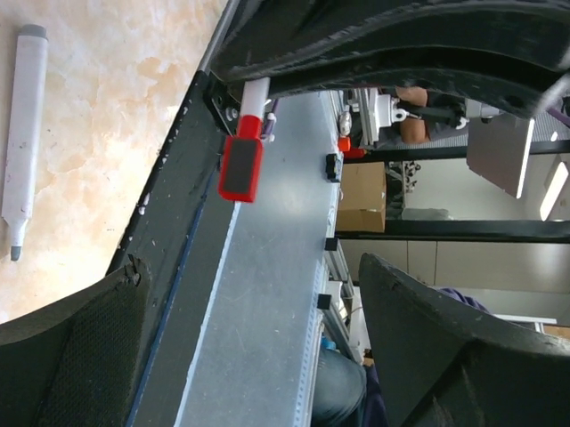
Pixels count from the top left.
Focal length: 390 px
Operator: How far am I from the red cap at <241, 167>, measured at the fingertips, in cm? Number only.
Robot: 3.7
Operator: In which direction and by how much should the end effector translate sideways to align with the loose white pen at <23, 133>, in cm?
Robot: 10.9 left
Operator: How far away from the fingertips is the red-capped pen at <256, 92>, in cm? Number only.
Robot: 6.8
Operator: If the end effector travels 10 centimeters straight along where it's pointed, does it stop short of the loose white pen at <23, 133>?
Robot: No
